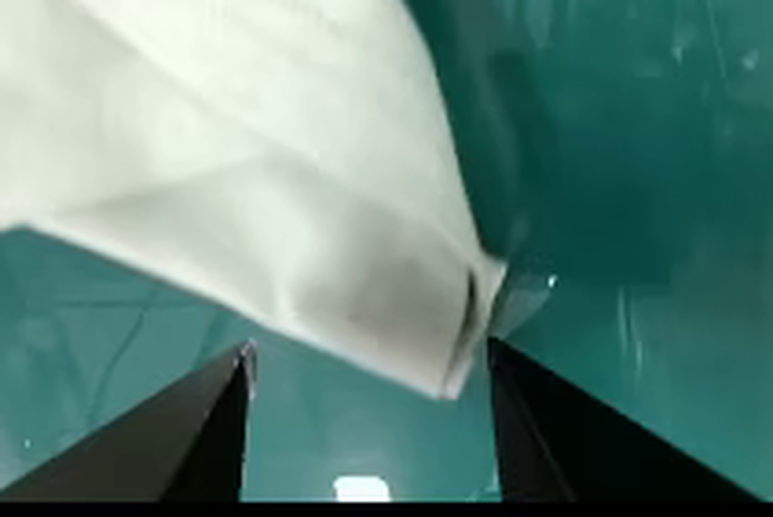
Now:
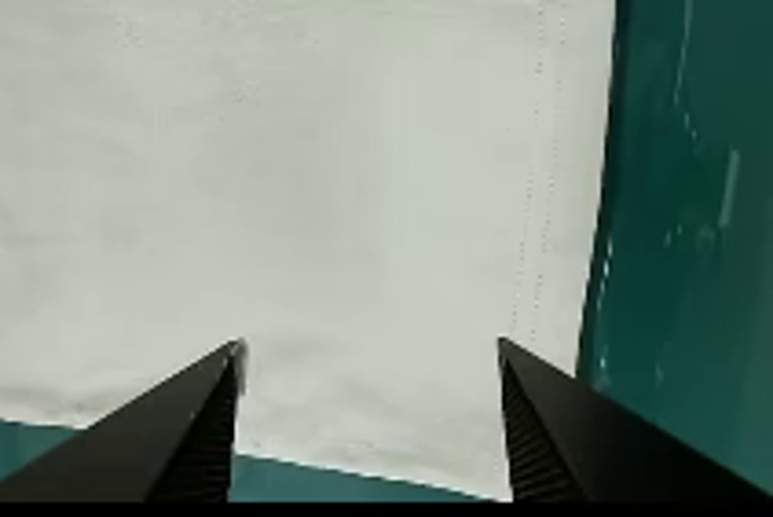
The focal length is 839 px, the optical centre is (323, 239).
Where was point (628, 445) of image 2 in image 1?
on the gripper
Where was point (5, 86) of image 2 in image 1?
out of view
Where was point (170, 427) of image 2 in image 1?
on the gripper
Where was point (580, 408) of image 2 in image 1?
on the gripper
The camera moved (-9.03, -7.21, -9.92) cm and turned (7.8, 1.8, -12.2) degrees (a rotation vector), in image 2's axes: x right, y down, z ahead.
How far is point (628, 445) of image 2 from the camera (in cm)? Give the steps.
Match in image 1: it moves with the camera, so can't triangulate
Depth by eye ≈ 11.6 cm
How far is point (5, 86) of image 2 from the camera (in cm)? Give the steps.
Match in image 1: out of view, so can't triangulate
Depth by eye ≈ 30.1 cm
